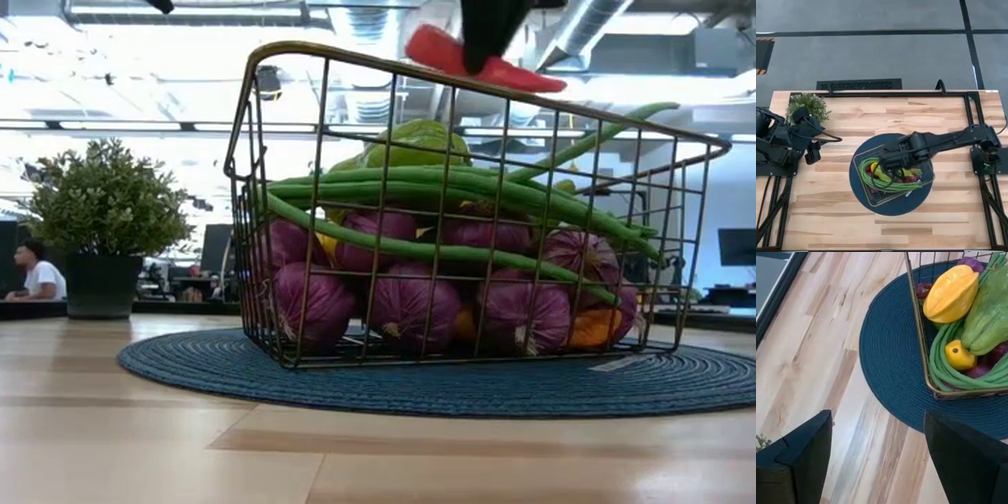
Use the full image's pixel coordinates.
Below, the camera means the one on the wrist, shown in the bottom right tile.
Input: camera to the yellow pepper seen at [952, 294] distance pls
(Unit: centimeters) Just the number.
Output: 34.4
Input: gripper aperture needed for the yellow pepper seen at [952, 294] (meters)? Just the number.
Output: 0.069
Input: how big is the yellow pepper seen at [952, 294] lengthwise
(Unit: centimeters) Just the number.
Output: 9.7
